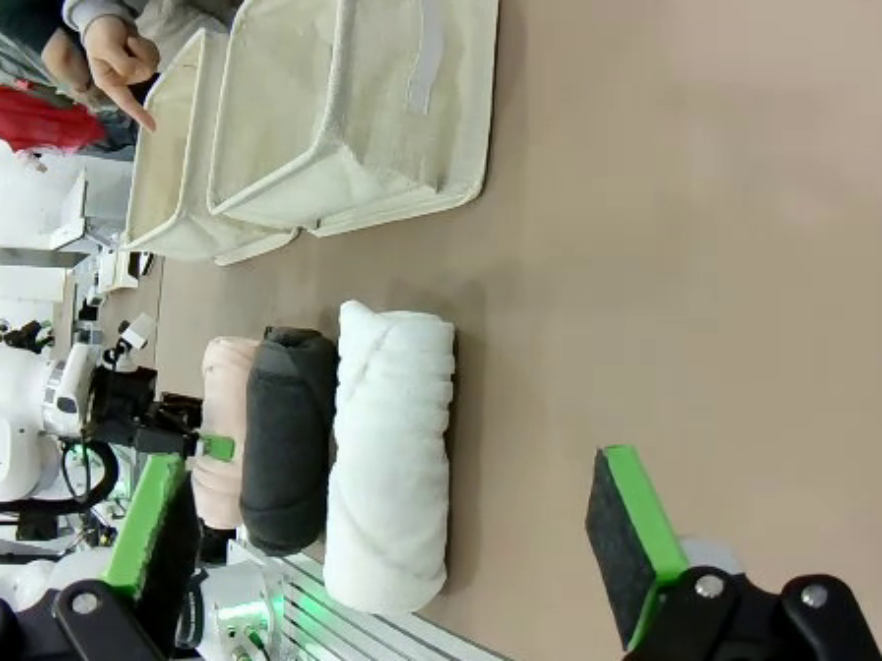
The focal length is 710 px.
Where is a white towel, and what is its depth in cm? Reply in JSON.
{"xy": [396, 364], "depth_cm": 47.2}
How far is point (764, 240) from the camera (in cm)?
31.9
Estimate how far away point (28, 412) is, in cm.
69.8
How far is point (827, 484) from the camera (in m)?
0.271
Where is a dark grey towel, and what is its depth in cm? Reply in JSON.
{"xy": [292, 384], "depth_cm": 61.3}
